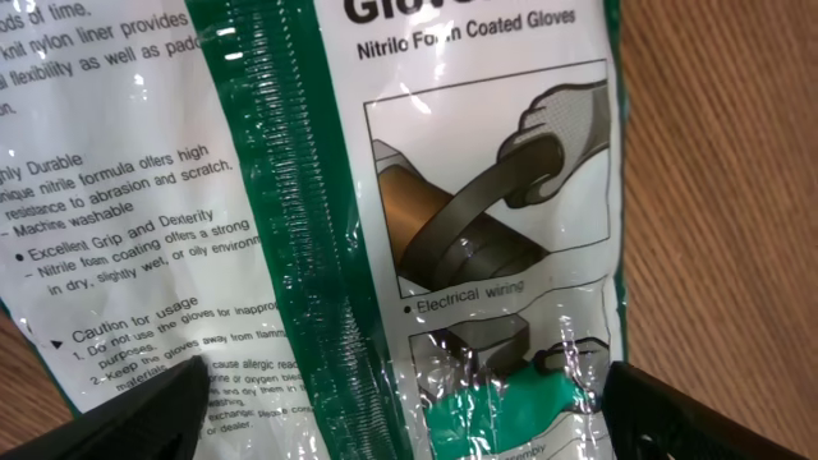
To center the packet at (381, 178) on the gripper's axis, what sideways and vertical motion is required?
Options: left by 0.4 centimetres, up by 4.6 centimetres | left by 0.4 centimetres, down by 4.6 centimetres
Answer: left by 0.4 centimetres, up by 4.6 centimetres
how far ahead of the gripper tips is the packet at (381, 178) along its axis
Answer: 0.6 centimetres
